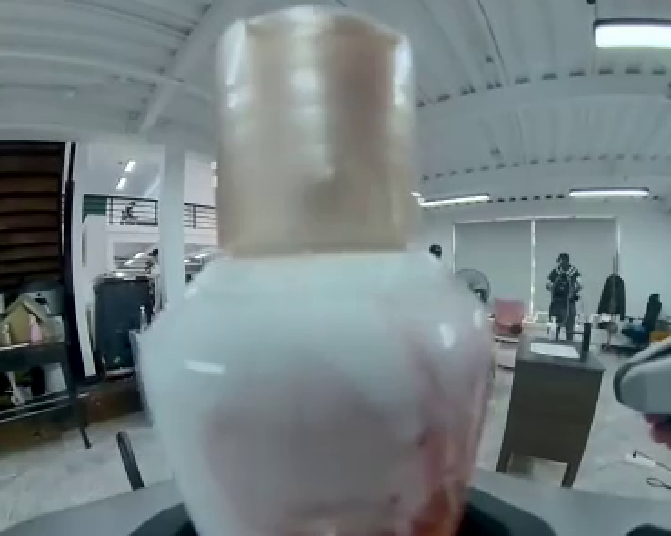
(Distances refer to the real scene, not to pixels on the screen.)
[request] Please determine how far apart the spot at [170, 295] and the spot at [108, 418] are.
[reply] approx. 133.8 centimeters
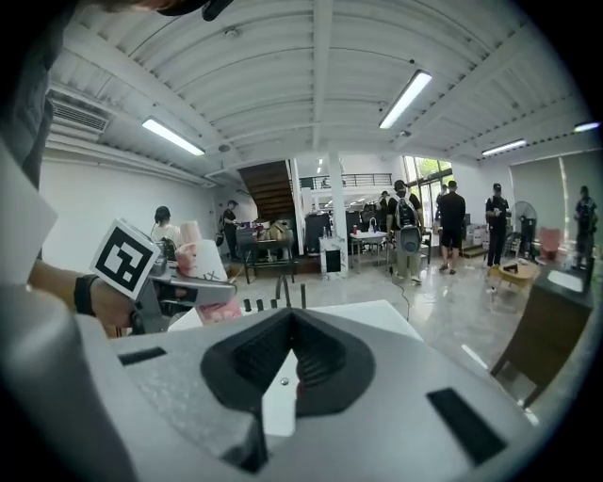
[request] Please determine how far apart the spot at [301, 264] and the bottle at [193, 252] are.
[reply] approx. 298.3 centimeters
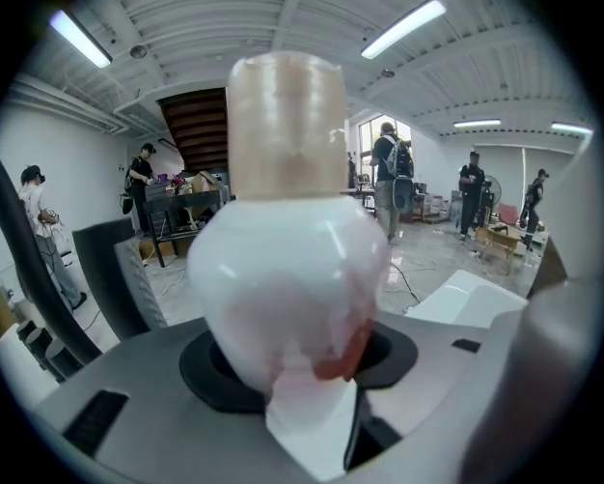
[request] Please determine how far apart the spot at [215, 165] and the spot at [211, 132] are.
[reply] approx. 93.4 centimeters
